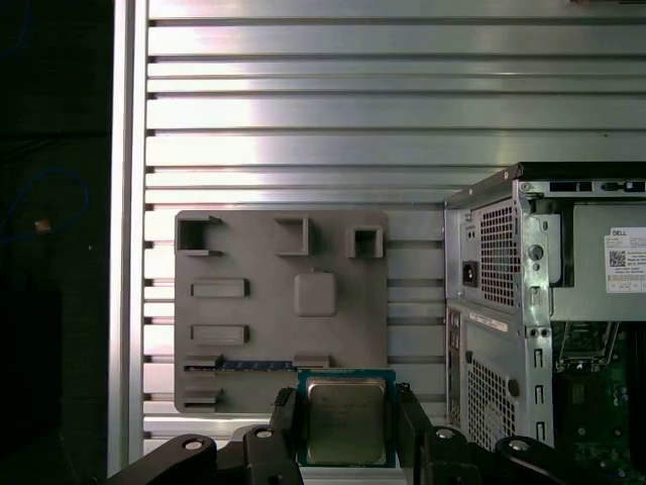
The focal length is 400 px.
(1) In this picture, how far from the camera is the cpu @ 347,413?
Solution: 5.8 in.
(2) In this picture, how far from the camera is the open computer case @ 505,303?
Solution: 11.9 in.
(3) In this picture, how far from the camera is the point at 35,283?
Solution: 49.8 in.
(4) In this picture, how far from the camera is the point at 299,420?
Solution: 5.6 in.
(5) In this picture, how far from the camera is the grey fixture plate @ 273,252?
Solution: 16.2 in.
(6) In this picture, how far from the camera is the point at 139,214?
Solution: 16.5 in.
